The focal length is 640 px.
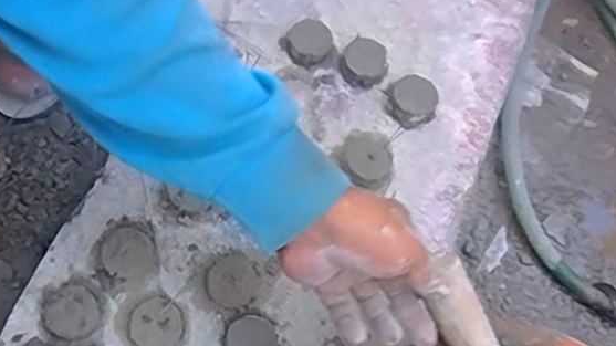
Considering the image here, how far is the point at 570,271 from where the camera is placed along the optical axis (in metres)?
0.661

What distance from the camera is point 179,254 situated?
55.8 centimetres

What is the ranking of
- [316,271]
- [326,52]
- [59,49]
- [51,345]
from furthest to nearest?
[326,52]
[51,345]
[316,271]
[59,49]

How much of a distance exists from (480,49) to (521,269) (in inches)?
8.85

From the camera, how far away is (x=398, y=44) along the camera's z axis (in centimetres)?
64.9

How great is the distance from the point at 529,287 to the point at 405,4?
311mm

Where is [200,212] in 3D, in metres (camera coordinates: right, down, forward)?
(-0.097, 0.036, 0.574)

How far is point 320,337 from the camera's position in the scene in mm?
550

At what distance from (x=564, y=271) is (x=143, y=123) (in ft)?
1.611

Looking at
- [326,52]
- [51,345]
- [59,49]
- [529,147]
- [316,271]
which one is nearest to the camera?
[59,49]

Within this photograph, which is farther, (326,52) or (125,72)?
(326,52)

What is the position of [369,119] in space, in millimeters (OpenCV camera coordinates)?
(58, -51, 621)

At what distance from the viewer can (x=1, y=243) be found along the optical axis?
0.610 metres

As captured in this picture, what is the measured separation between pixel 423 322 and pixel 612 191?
36.3 centimetres

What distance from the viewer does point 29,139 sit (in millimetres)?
646

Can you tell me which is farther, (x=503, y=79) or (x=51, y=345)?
(x=503, y=79)

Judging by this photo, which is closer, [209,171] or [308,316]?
[209,171]

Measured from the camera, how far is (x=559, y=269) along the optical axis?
662 millimetres

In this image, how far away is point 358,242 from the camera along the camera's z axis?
35.7 centimetres

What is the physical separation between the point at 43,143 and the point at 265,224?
39.3 centimetres

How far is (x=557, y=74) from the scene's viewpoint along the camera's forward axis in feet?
2.421

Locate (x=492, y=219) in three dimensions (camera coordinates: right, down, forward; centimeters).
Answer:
(18.8, 4.8, 67.8)

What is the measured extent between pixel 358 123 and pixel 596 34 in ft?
1.099
